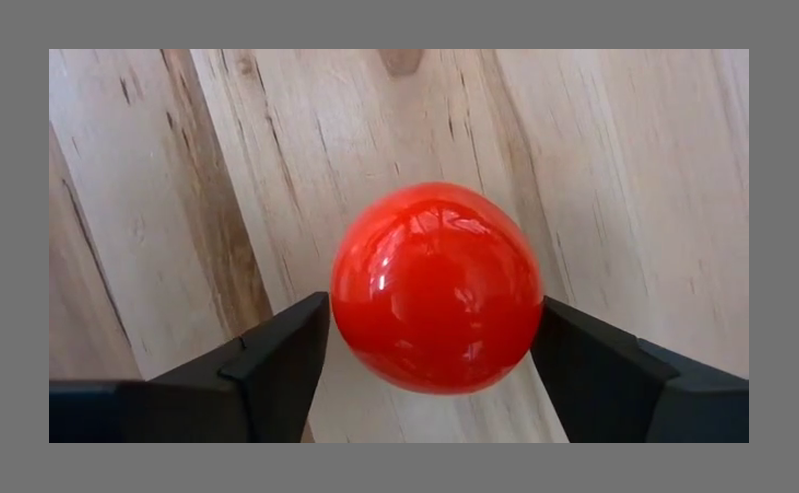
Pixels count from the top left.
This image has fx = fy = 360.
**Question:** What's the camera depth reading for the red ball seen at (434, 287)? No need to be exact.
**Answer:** Roughly 8cm.

